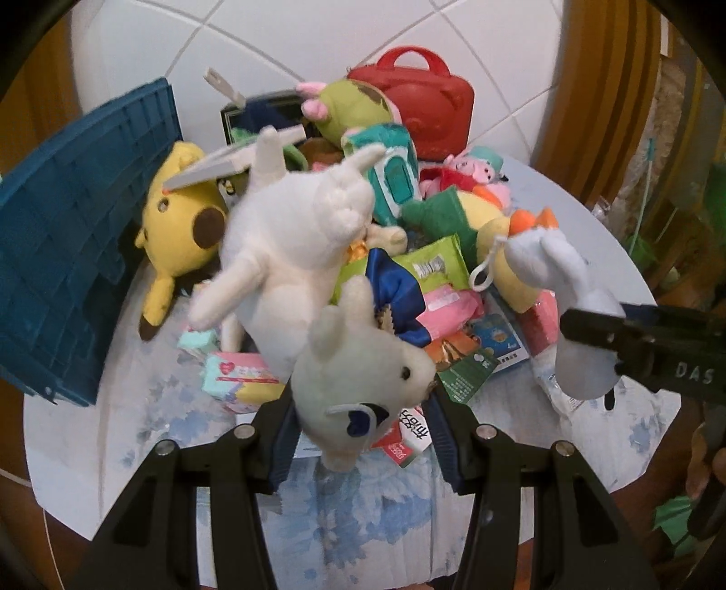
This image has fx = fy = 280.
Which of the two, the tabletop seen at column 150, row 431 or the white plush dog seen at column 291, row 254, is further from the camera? the tabletop
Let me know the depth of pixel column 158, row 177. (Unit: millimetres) 294 mm
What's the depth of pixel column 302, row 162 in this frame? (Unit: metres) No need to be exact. 0.33 m
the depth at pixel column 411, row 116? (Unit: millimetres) 499 mm
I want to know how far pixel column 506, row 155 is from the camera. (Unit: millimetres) 729 mm
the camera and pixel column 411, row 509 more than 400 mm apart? no
